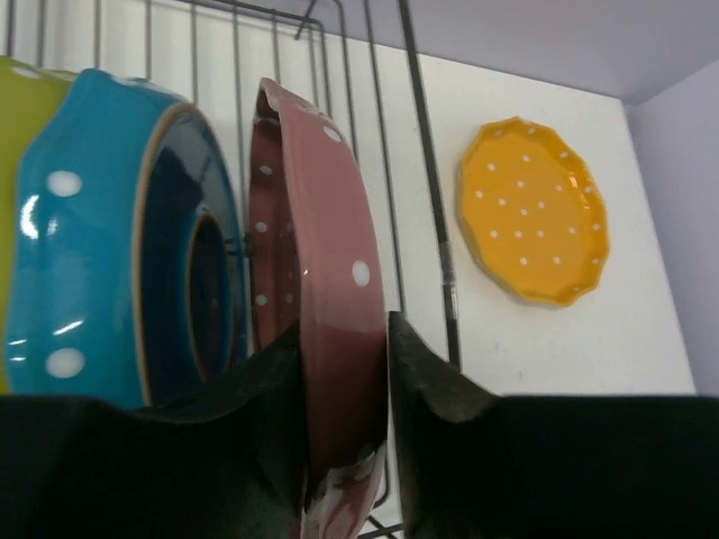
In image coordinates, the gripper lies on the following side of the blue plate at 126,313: right.
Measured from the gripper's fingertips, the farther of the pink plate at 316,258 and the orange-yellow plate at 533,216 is the orange-yellow plate.
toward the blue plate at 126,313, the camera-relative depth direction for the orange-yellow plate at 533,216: closer
